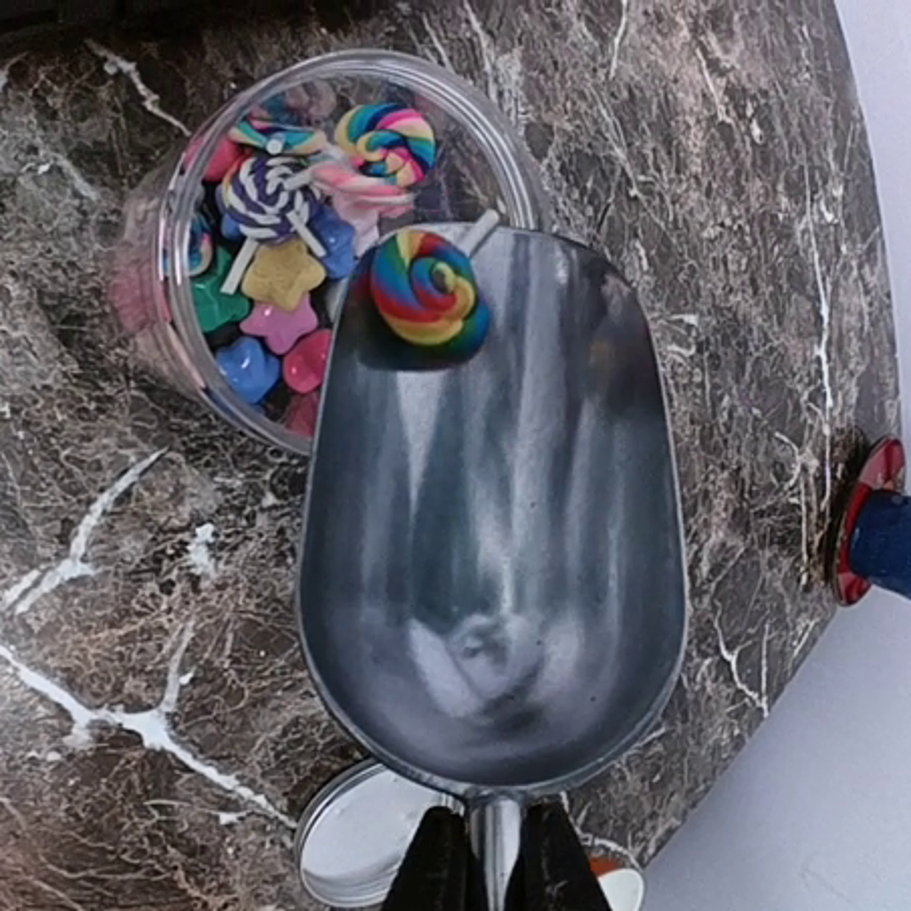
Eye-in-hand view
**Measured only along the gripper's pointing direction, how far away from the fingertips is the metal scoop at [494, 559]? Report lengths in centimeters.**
2.6 centimeters in the pointing direction.

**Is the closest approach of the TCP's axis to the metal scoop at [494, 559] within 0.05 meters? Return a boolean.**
True

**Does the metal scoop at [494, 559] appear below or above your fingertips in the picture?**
In the picture, the metal scoop at [494, 559] is above the fingertips.

